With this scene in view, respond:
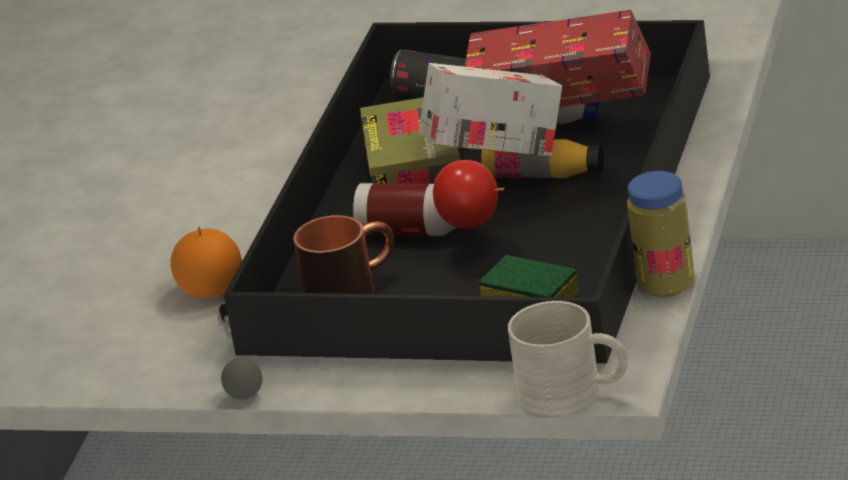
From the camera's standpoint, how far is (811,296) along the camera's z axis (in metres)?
4.868

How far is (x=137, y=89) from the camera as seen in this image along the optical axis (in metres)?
3.963

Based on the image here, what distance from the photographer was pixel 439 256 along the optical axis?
11.544 ft

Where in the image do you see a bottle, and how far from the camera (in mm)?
(539, 166), 3607 mm

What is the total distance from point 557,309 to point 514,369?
0.076m

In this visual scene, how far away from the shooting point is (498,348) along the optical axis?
3321 millimetres

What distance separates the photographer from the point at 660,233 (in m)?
3.343

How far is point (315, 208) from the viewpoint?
3.640 m

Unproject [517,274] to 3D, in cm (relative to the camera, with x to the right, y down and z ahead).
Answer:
(9.8, 3.6, 339.8)

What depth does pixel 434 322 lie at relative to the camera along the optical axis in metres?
3.324

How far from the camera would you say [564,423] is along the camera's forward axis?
10.605ft

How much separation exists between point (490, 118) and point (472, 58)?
5.16 inches

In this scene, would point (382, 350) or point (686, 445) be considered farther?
point (686, 445)

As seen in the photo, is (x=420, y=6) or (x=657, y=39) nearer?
(x=657, y=39)

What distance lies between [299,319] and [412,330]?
12.1 centimetres

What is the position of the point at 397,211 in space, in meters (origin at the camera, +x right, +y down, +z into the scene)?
(-0.029, -0.031, 3.532)

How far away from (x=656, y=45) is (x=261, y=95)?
486 millimetres

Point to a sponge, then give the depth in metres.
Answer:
(529, 279), 3.386 metres

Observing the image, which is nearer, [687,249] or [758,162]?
[687,249]
